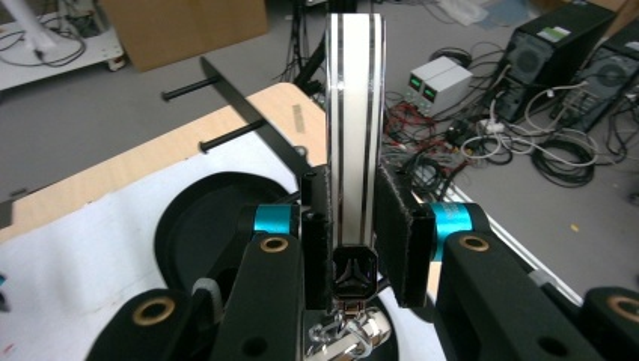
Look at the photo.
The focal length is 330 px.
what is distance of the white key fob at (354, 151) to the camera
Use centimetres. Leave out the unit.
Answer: 9.3
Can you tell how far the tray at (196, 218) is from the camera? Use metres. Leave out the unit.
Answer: 0.386
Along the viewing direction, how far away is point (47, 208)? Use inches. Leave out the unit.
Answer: 16.9
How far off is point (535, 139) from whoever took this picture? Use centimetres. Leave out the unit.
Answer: 128.7
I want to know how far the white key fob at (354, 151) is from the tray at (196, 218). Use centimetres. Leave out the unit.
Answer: 33.6
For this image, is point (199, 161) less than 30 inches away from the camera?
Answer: yes
